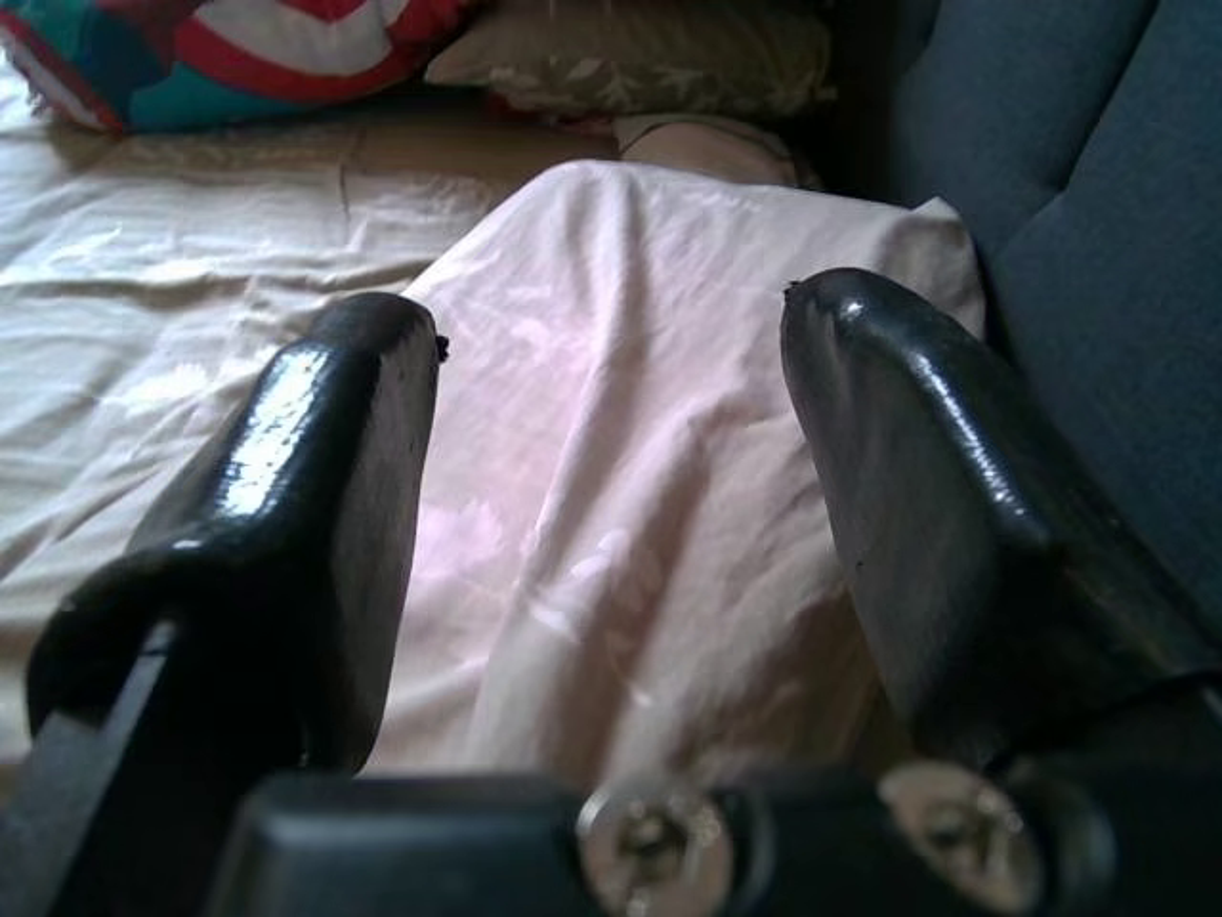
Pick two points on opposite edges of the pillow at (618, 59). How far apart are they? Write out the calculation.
Physical span ≈ 40.5 cm
Edges: (436, 59), (827, 59)
Span in the image = 827 − 436 = 391 px
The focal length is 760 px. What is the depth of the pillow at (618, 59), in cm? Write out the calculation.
Distance from the camera = focal length × physical span ÷ span in the image = 760 × 40.5 ÷ 391 = 78.7 cm
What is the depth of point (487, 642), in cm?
28.7
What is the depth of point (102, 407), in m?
0.552
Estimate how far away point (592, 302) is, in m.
0.470
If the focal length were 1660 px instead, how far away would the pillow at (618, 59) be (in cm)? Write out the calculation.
Distance from the camera = focal length × physical span ÷ span in the image = 1660 × 40.5 ÷ 391 = 171.9 cm
